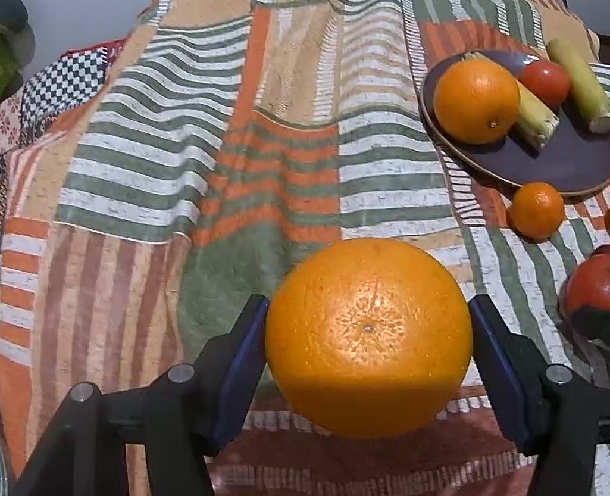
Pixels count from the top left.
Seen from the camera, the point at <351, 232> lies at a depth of 23 centimetres.
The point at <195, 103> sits 30 centimetres from the camera.
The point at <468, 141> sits 24 centimetres from the camera.
